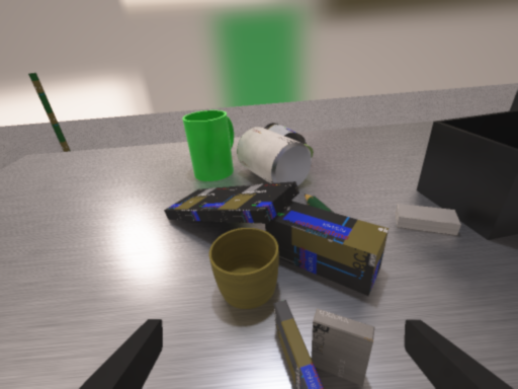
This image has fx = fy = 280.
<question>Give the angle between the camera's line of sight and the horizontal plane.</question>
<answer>30 deg.</answer>
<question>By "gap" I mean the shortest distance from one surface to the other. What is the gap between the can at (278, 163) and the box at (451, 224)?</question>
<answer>13.2 centimetres.</answer>
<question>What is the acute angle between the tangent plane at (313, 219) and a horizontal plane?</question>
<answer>0 deg.</answer>
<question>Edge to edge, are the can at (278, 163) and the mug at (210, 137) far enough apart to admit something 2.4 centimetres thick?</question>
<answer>No.</answer>
